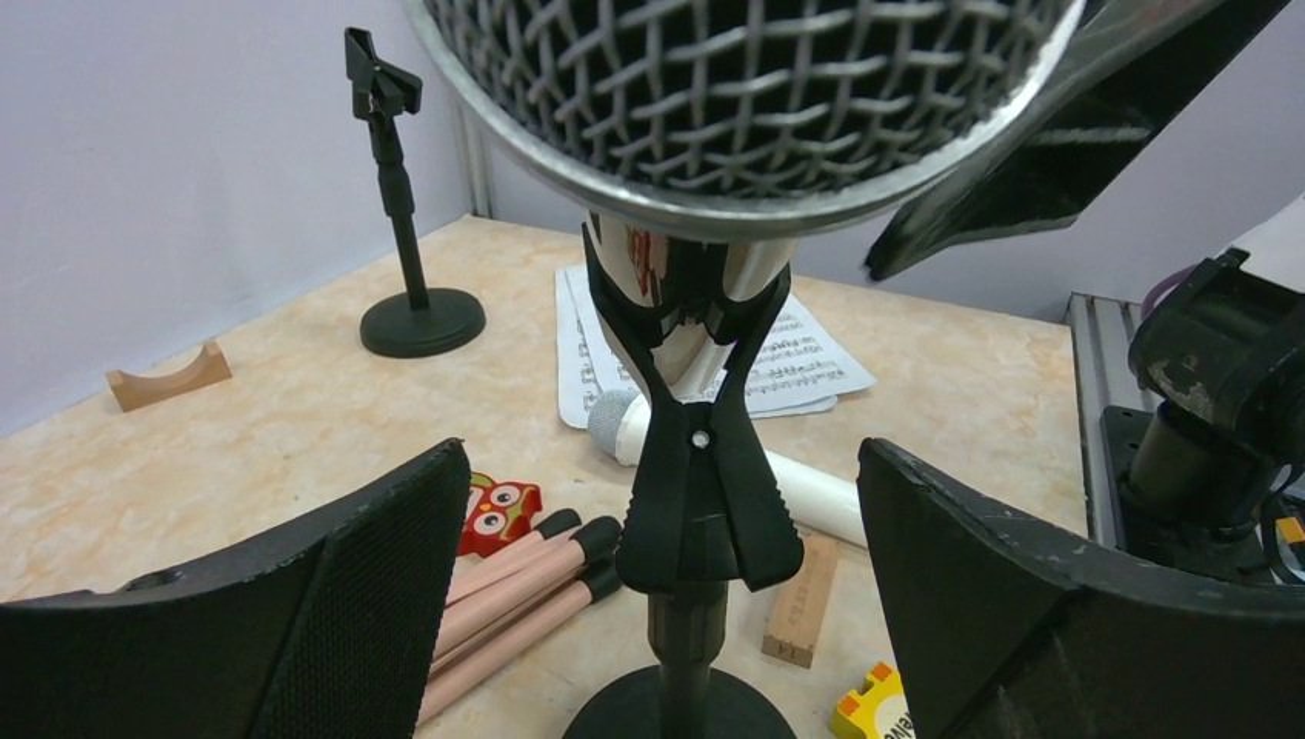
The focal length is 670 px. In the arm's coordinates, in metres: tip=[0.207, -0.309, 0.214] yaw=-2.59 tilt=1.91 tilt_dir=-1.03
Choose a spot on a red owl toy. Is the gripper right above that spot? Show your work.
Red owl toy: at (505, 504)
Spot straight below the gripper: (663, 456)
Offset right in the image ≈ -0.099 m
Offset up in the image ≈ 0.181 m (as if seen from straight overhead; perspective puts the point's pixel below the landing spot)
Image right, in the arm's axes = (cos(yaw), sin(yaw)) = (cos(-2.59), sin(-2.59)) = (-0.852, -0.524)
Image up, in the arm's axes = (-sin(yaw), cos(yaw)) = (0.524, -0.852)
Move = offset right · image right + offset up · image up = -0.099 · (-0.852, -0.524) + 0.181 · (0.524, -0.852) = (0.179, -0.102) m
Goal = tip + move = (0.207, -0.309) + (0.179, -0.102) = (0.386, -0.411) m
Length of the move = √(0.179² + (-0.102)²) = 0.206 m
Lined up (within 0.02 m)? 0.206 ≥ 0.02, so no
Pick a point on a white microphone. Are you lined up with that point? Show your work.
White microphone: at (822, 499)
Spot straight below the gripper: (663, 456)
Offset right in the image ≈ 0.087 m
Offset up in the image ≈ 0.176 m (as if seen from straight overhead; perspective puts the point's pixel below the landing spot)
Image right, in the arm's axes = (cos(yaw), sin(yaw)) = (cos(-2.59), sin(-2.59)) = (-0.852, -0.524)
Image up, in the arm's axes = (-sin(yaw), cos(yaw)) = (0.524, -0.852)
Move = offset right · image right + offset up · image up = 0.087 · (-0.852, -0.524) + 0.176 · (0.524, -0.852) = (0.018, -0.196) m
Goal = tip + move = (0.207, -0.309) + (0.018, -0.196) = (0.225, -0.505) m
Length of the move = √(0.018² + (-0.196)²) = 0.197 m
Lined up (within 0.02 m)? 0.197 ≥ 0.02, so no
